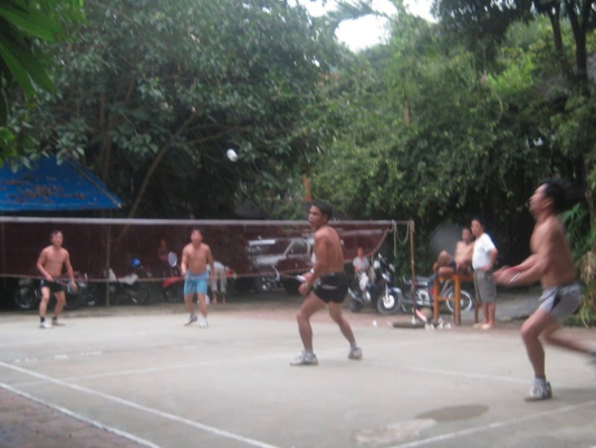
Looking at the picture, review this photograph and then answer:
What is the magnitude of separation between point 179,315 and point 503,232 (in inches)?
338

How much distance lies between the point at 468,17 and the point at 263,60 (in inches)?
205

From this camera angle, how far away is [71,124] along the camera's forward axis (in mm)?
18034

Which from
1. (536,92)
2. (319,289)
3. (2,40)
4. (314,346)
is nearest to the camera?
(2,40)

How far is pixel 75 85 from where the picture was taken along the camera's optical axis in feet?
59.5

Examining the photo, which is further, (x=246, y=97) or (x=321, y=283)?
(x=246, y=97)

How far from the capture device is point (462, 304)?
642 inches

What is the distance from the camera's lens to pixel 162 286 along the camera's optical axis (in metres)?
19.1

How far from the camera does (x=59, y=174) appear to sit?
19492 millimetres

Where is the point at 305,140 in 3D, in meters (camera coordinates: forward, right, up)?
(20.12, 0.19, 2.12)

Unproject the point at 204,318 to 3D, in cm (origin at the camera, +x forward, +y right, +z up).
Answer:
(1412, -165, -168)

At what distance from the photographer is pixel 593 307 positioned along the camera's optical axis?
519 inches

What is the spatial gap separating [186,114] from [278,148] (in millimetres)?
2406

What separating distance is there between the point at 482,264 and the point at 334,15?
13.3m

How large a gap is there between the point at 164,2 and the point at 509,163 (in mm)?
8271

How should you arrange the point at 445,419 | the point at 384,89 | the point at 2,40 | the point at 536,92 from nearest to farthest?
the point at 2,40 → the point at 445,419 → the point at 536,92 → the point at 384,89

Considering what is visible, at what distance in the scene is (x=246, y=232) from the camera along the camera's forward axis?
16740 millimetres

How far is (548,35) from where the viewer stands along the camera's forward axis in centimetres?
1978

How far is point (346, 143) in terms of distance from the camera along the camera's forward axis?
1864cm

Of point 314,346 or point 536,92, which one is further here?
point 536,92

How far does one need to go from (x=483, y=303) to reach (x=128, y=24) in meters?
9.75

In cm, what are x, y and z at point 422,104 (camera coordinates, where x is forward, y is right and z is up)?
(1747, 275, 264)
